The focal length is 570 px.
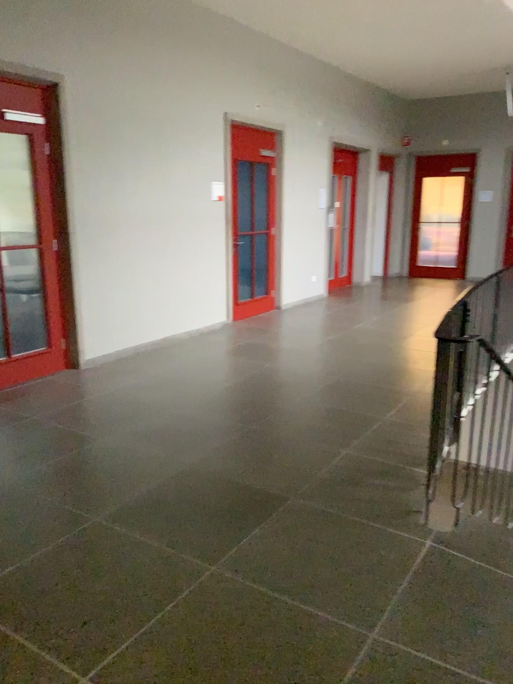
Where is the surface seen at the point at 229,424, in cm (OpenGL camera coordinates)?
(-17, -61, -385)

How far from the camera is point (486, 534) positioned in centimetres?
257

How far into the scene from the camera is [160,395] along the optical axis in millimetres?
4410

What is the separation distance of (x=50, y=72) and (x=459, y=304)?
143 inches

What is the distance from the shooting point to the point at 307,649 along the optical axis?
1.90 meters

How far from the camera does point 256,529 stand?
103 inches

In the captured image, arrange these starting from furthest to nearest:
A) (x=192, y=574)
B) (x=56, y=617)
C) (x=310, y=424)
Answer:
(x=310, y=424) → (x=192, y=574) → (x=56, y=617)

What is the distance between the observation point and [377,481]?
3.08m

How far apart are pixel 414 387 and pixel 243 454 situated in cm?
189

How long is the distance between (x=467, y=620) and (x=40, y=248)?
4.06m

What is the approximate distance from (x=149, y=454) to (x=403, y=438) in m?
1.60

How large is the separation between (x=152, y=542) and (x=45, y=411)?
6.30ft

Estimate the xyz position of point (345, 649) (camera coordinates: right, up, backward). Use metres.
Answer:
(0.30, -1.05, -1.90)

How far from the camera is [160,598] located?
2.13 metres

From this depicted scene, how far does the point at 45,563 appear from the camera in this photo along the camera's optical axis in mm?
2328

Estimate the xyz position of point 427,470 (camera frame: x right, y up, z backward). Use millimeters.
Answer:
(850, -671, -2805)

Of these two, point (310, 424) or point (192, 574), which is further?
point (310, 424)

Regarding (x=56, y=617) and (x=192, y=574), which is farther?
(x=192, y=574)

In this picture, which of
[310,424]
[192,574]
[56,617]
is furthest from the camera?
[310,424]

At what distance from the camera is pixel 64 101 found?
15.4 feet

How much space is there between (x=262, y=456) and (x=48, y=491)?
1.20 m

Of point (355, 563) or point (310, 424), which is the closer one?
point (355, 563)

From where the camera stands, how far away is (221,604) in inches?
83.0
